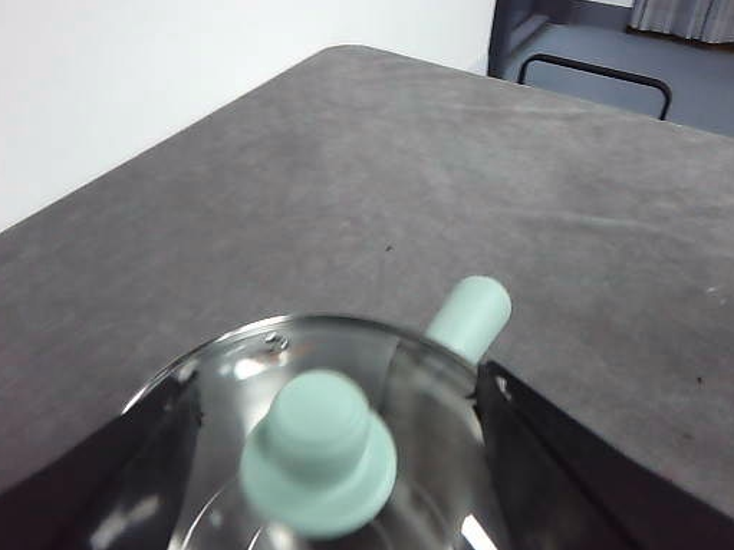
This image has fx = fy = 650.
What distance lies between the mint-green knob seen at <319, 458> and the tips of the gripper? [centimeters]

The mint-green knob seen at <319, 458> is located 8 centimeters from the end effector's fingertips.

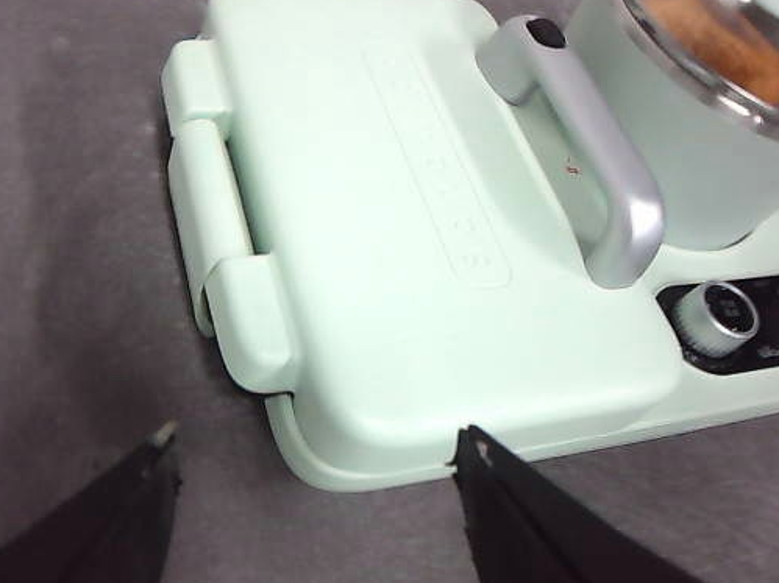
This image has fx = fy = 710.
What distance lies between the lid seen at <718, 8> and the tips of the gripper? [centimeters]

The lid seen at <718, 8> is located 36 centimeters from the end effector's fingertips.

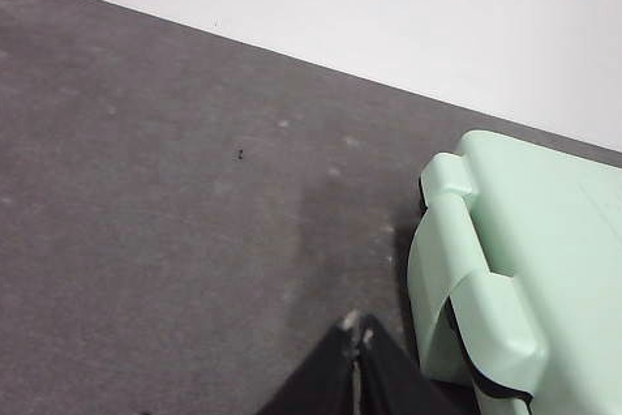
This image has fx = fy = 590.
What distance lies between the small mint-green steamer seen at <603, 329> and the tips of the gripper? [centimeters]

The small mint-green steamer seen at <603, 329> is located 16 centimeters from the end effector's fingertips.

